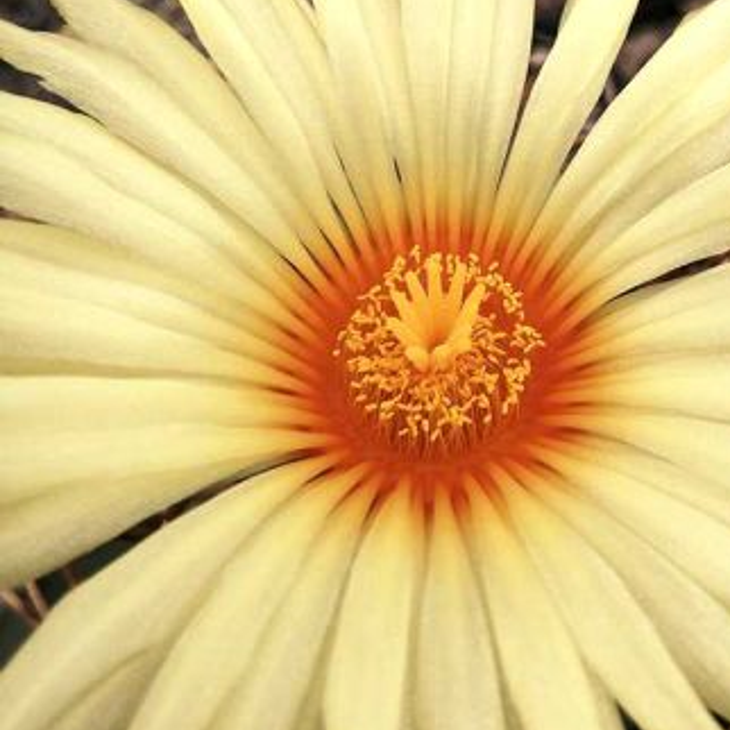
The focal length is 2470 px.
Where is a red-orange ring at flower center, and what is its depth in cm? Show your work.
Location: (434, 366)
Edge pixels: (293, 370), (576, 359)
Span in pixels = √((576 − 293)² + (370 − 359)²) = 283 px
True span ≈ 2.2 cm
Distance = focal length × true span / span in pixels = 2470 × 2.2 / 283 = 19.2 cm
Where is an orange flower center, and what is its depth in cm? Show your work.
Location: (436, 352)
Edge pixels: (386, 443), (490, 264)
Span in pixels = √((490 − 386)² + (443 − 264)²) = 207 px
True span ≈ 1.6 cm
Distance = focal length × true span / span in pixels = 2470 × 1.6 / 207 = 19.1 cm
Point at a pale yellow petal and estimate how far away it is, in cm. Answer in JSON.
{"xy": [372, 722], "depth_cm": 15.4}
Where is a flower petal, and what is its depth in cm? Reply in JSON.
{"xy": [202, 672], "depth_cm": 15.6}
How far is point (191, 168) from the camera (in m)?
0.183
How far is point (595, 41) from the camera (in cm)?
19.0
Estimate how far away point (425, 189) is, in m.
0.202
